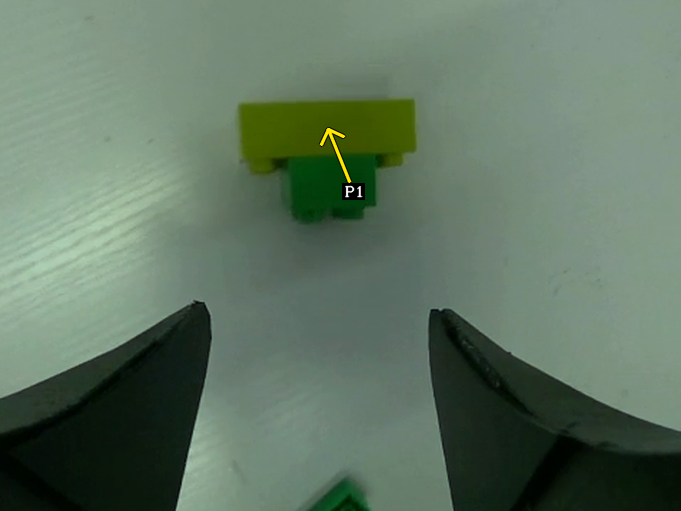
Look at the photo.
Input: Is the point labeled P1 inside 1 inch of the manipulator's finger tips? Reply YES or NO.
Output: NO.
